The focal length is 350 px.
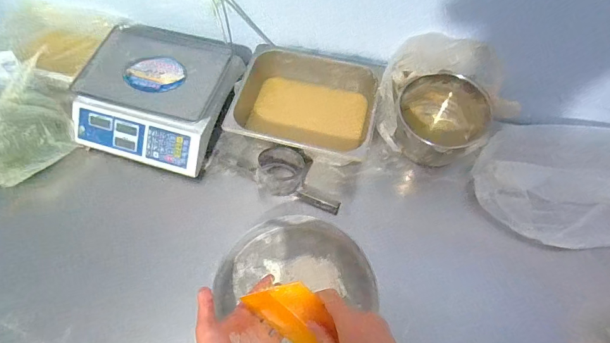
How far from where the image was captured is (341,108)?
2.832 feet

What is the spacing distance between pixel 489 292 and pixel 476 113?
398 mm

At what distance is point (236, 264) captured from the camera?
2.344ft

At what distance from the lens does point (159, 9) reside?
3.346 ft

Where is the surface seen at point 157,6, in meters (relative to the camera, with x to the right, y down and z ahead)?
(-0.432, -0.481, 1.016)

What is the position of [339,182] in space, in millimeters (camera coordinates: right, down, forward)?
(80, 26, 841)

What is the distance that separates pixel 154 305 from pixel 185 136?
14.30 inches

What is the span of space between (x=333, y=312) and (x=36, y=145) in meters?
0.731

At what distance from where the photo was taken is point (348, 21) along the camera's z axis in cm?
85.9

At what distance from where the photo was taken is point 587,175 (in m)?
0.803

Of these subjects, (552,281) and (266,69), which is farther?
(266,69)

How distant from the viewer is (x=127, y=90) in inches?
31.95

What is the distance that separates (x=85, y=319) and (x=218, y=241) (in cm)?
30.1

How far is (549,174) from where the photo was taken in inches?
32.12

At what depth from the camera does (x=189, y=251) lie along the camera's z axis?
781 millimetres

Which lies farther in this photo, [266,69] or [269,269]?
[266,69]

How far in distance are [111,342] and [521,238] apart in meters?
0.853

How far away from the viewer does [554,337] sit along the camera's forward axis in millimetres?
709

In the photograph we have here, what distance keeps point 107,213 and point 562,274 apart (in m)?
0.996

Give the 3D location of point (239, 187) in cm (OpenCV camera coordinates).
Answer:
(-15.7, 3.7, 83.6)
